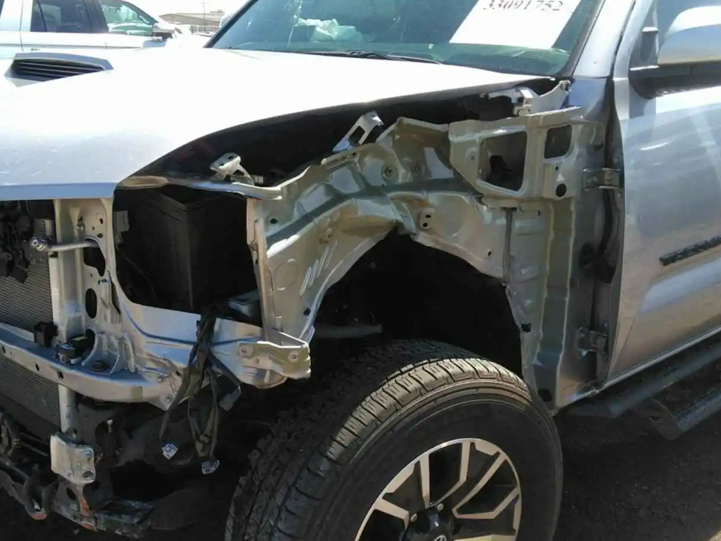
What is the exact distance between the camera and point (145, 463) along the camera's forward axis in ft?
7.28

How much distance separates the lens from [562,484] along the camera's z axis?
2.58m

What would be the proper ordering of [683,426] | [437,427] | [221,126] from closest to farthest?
[221,126], [437,427], [683,426]

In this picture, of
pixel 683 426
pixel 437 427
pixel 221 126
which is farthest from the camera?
pixel 683 426

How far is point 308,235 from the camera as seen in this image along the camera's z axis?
1.93 meters

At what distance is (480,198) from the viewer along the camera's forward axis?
232 cm

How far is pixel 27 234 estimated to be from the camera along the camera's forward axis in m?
2.10

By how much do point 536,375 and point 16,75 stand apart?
1.87 metres

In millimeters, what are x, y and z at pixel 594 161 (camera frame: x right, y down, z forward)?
(681, -317, 2499)

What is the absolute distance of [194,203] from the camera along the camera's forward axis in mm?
2060

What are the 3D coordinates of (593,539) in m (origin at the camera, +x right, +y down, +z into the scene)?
(0.85, 0.98, 3.09)

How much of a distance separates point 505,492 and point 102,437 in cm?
112

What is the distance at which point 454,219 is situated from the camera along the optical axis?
7.42 feet

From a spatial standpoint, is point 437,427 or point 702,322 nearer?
point 437,427

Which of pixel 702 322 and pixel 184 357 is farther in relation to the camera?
pixel 702 322

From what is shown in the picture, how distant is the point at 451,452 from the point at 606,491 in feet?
4.76

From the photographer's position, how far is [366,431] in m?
1.99

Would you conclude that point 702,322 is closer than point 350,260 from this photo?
No

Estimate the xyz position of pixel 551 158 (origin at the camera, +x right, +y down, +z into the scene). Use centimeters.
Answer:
(53, -31, 237)

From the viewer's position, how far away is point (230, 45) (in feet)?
11.3

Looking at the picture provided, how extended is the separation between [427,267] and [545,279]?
355 mm

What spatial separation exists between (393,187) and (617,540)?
1.75 metres

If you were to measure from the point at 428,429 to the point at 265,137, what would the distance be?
885 mm
